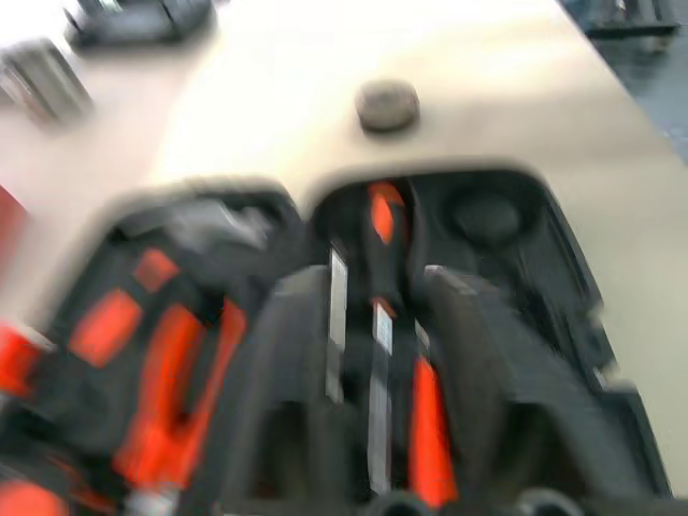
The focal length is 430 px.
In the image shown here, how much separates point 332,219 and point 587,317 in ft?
0.488

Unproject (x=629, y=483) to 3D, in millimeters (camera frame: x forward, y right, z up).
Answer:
(52, 35, -28)

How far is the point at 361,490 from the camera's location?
167 mm

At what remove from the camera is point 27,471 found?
7.34 inches

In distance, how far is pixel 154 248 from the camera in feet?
0.883

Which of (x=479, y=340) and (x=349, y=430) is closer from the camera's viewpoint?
(x=479, y=340)

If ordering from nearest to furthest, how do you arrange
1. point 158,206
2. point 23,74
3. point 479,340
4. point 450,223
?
1. point 479,340
2. point 450,223
3. point 158,206
4. point 23,74

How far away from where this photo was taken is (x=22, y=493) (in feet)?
0.587

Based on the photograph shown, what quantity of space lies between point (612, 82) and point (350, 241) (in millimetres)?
262

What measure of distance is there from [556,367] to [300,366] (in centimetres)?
4.0

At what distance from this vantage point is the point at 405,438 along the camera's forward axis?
0.179 meters

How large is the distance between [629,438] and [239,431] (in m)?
0.162

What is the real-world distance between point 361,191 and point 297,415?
0.729 feet

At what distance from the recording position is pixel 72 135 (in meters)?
0.452

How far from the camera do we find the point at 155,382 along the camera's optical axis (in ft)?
0.674

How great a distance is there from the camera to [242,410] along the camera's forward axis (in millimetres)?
63

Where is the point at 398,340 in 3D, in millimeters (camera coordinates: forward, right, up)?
(204, 26, -39)

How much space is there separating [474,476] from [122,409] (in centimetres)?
18.8

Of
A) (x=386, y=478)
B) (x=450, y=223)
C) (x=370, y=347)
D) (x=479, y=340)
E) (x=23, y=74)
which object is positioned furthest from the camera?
(x=23, y=74)

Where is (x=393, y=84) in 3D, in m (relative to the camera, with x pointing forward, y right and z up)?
(0.390, 0.046, 0.162)

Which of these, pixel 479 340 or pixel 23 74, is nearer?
pixel 479 340

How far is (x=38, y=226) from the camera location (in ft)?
1.165

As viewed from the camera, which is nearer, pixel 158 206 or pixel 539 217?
pixel 539 217
